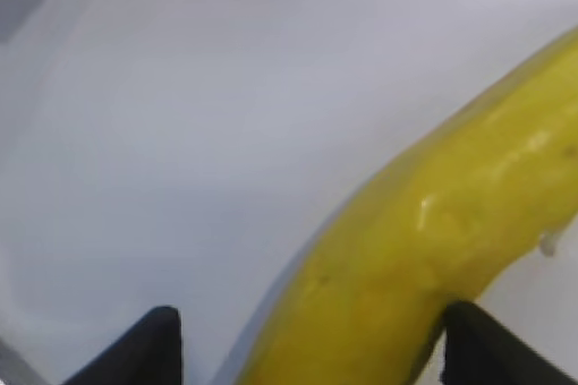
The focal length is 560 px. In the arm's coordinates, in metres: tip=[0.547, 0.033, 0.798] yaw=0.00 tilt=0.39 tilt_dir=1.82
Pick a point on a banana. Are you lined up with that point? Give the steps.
Banana: pixel (501, 177)
Where the gripper would land: (312, 345)
Error right in the image ≈ 0.038 m
Error up in the image ≈ 0.037 m
Image right, in the arm's axes = (cos(yaw), sin(yaw)) = (cos(0.00), sin(0.00)) = (1.000, 0.000)
Image up, in the arm's axes = (-sin(yaw), cos(yaw)) = (0.000, 1.000)
Move = error right × image right + error up × image up = 0.038 × (1.000, 0.000) + 0.037 × (0.000, 1.000) = (0.038, 0.037) m
New position = tip + move = (0.547, 0.033) + (0.038, 0.037) = (0.585, 0.070) m
Distance to move = √(0.038² + 0.037²) = 0.053 m
Lined up (within 0.02 m)? 0.053 ≥ 0.02, so no
